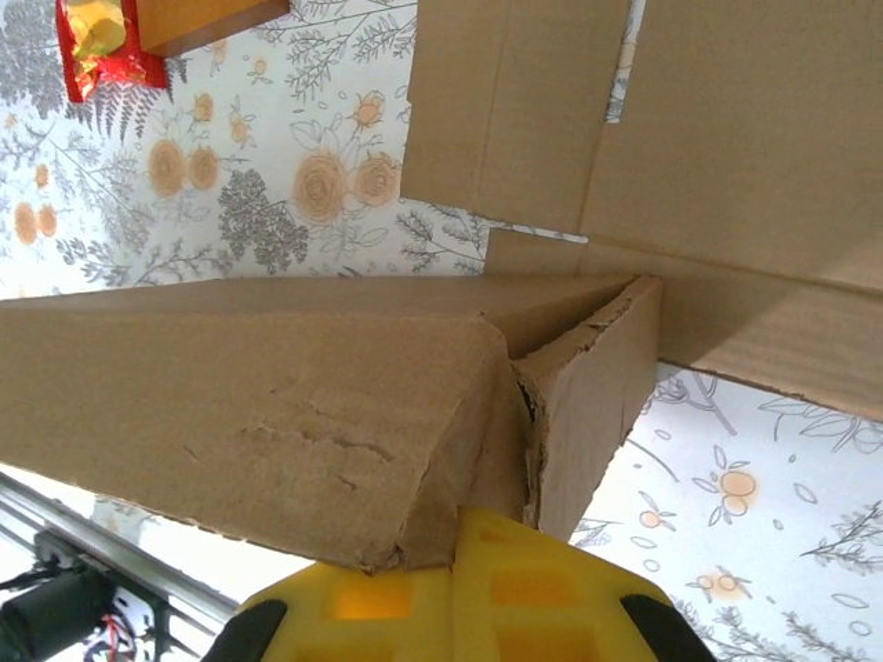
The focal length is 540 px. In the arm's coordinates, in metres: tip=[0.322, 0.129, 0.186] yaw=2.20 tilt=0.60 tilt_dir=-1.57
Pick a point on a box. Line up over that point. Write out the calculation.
Box: pixel (734, 185)
Where the gripper would land: (519, 476)
Error right in the image ≈ 0.039 m
Error up in the image ≈ 0.081 m
Image right, in the arm's axes = (cos(yaw), sin(yaw)) = (cos(2.20), sin(2.20)) = (-0.589, 0.808)
Image up, in the arm's axes = (-sin(yaw), cos(yaw)) = (-0.808, -0.589)
Move = error right · image right + error up · image up = 0.039 · (-0.589, 0.808) + 0.081 · (-0.808, -0.589) = (-0.088, -0.016) m
Goal = tip + move = (0.322, 0.129) + (-0.088, -0.016) = (0.234, 0.113) m
Distance to move = √((-0.088)² + (-0.016)²) = 0.089 m
Lined up already (within 0.02 m)? 0.089 ≥ 0.02, so no
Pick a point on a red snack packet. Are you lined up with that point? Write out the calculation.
Red snack packet: pixel (127, 65)
Where the gripper would land: (519, 476)
Error right in the image ≈ -0.330 m
Error up in the image ≈ 0.196 m
Image right, in the arm's axes = (cos(yaw), sin(yaw)) = (cos(2.20), sin(2.20)) = (-0.589, 0.808)
Image up, in the arm's axes = (-sin(yaw), cos(yaw)) = (-0.808, -0.589)
Move = error right · image right + error up · image up = -0.330 · (-0.589, 0.808) + 0.196 · (-0.808, -0.589) = (0.036, -0.382) m
Goal = tip + move = (0.322, 0.129) + (0.036, -0.382) = (0.358, -0.253) m
Distance to move = √(0.036² + (-0.382)²) = 0.384 m
Lined up (within 0.02 m)? 0.384 ≥ 0.02, so no
